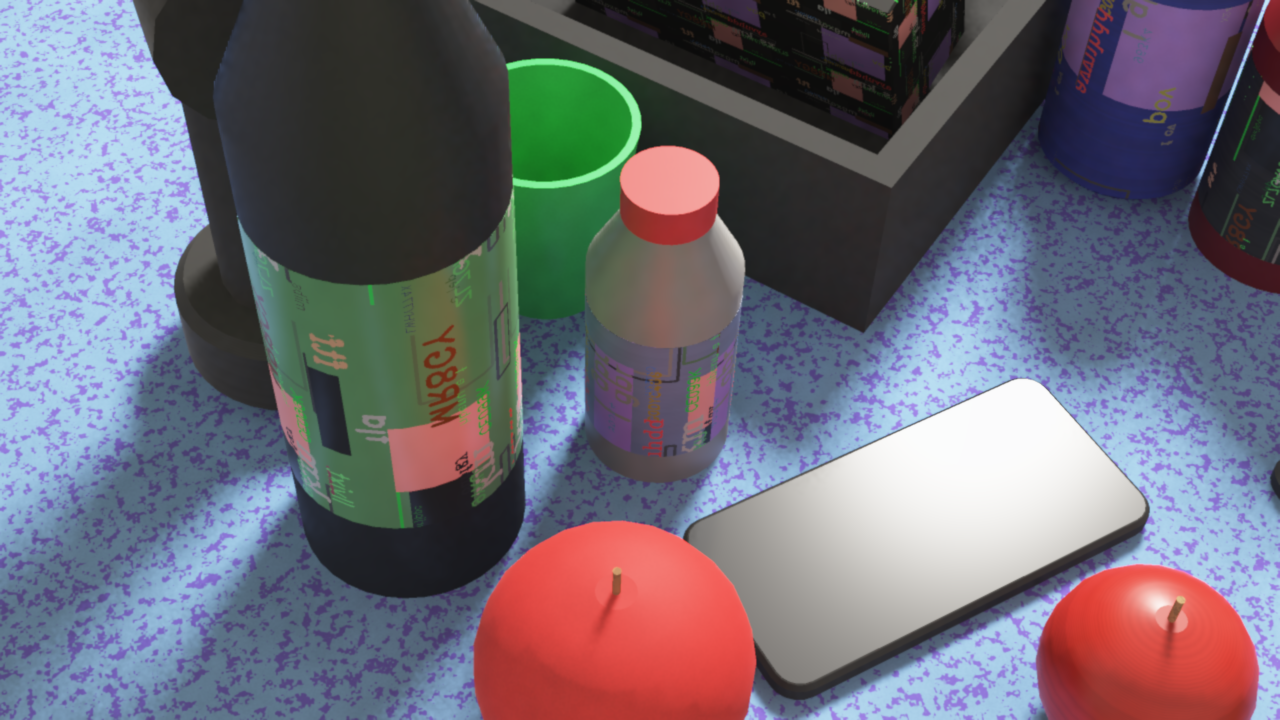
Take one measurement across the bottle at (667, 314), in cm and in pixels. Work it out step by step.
True size ≈ 5.0 cm
Edges: (585, 314), (740, 314)
Size in pixels = 740 − 585 = 155 px
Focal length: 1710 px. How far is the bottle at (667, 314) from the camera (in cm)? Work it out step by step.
Depth = focal length × true size ÷ size in pixels = 1710 × 5.0 ÷ 155 = 55.2 cm
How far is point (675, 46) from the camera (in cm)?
74.2
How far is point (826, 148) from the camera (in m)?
0.596
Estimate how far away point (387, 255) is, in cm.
43.8
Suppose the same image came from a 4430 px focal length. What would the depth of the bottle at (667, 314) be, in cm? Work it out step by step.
Depth = focal length × true size ÷ size in pixels = 4430 × 5.0 ÷ 155 = 142.9 cm
